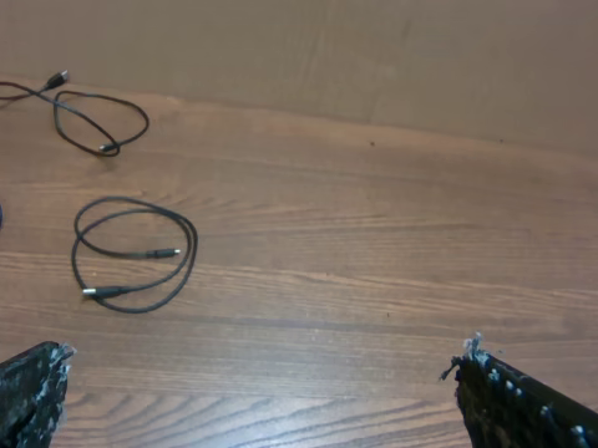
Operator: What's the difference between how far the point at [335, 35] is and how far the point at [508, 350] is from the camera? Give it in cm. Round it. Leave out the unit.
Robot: 15
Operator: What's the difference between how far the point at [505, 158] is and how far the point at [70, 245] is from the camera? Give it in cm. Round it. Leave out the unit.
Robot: 37
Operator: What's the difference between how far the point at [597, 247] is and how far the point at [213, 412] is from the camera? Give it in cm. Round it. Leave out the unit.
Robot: 33
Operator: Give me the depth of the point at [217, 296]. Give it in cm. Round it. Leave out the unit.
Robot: 48
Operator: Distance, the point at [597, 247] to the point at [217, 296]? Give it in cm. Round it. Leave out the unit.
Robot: 66
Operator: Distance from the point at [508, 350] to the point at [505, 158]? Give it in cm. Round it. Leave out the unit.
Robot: 45
